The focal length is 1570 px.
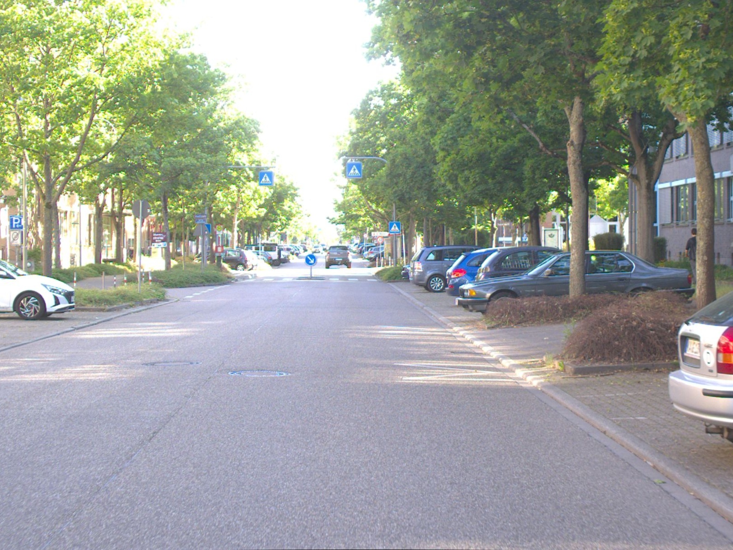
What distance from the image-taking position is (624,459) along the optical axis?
38.7 ft

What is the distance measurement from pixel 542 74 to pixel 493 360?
4092 mm

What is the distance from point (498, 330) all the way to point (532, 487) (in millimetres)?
18667

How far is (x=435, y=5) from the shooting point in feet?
63.2

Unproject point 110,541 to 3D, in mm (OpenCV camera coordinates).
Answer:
(-1347, 1395, 8256)

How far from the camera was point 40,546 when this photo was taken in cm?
811

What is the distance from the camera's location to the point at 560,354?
22.2 meters

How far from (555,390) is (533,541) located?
29.4ft

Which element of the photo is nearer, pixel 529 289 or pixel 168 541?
pixel 168 541

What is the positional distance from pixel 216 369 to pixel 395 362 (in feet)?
9.53

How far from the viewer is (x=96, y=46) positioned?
148 ft

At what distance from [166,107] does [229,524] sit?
3600cm

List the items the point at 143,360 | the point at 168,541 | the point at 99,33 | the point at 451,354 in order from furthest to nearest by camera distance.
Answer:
the point at 99,33 > the point at 451,354 > the point at 143,360 > the point at 168,541

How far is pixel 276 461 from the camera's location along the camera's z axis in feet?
38.1

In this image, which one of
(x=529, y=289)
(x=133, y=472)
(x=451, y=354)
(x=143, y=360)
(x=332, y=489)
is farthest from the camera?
(x=529, y=289)

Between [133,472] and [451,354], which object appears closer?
[133,472]

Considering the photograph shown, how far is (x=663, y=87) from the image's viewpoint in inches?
646

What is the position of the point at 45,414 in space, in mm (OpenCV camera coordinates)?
(-3014, 1302, 14736)

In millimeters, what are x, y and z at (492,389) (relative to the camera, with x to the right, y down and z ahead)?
(1420, 1279, 17673)

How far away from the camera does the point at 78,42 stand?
39819 millimetres

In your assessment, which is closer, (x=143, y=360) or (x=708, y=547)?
(x=708, y=547)

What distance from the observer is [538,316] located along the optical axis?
2958cm

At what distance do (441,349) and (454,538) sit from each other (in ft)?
53.1
